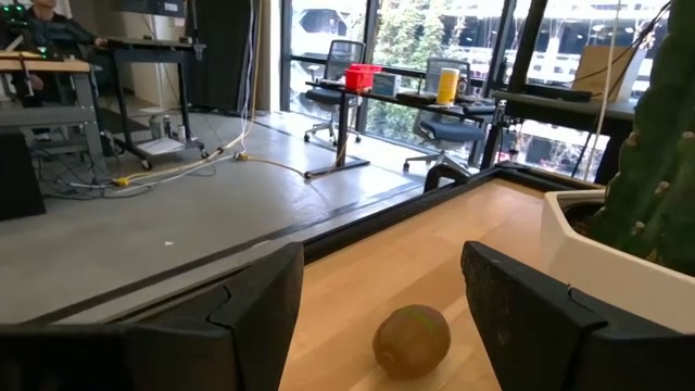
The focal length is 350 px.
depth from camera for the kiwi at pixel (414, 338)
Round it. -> 10 in
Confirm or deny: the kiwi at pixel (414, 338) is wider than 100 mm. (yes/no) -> no
